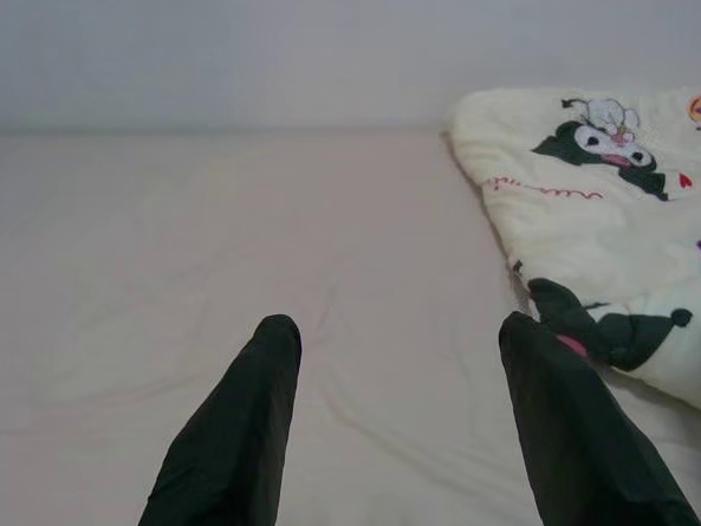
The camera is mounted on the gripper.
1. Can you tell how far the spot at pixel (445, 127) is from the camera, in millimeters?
Around 840 mm.
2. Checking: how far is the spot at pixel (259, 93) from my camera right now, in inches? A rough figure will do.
Around 33 in.
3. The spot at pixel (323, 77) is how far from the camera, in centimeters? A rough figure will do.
Around 82 cm.
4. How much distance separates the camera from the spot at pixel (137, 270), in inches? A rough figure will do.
Around 24 in.
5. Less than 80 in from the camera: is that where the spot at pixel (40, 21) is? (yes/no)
Yes.
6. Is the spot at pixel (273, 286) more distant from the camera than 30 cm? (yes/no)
Yes.
